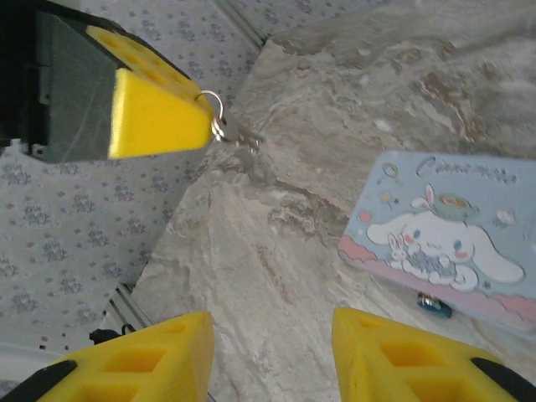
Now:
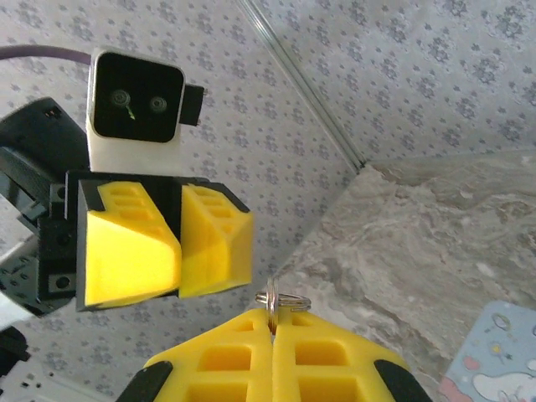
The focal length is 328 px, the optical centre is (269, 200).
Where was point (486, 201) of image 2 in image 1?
[382, 54]
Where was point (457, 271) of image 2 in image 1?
[358, 133]
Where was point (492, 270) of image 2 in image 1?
[388, 124]
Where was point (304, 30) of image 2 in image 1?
out of view
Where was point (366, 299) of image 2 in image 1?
[278, 181]
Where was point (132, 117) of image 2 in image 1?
moved
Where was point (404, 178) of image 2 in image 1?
[305, 47]
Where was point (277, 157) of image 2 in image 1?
[163, 47]
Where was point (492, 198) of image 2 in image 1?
[388, 49]
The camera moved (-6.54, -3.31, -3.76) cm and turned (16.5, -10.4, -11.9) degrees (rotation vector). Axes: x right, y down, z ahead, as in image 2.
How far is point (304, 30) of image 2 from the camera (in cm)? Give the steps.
In image 1: out of view, so can't triangulate
Depth by eye ≈ 76.1 cm
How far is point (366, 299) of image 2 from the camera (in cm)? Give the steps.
In image 1: (278, 181)
Lens distortion: small
Without the rotation = (278, 181) rotated by (-16.5, 10.4, 11.9) degrees = (333, 286)
Parallax in x = 333 - 366 = -33 px
Pixels from centre = 333 - 269 = 64 px
Depth = (focal length · move right - pixels from centre · move ahead) / parallax = (328 · (-6.54) - 64 · (-3.76)) / (-33) = (-2145.12 - (-240.64)) / (-33) = -1904.48 / (-33) = 57.7 cm
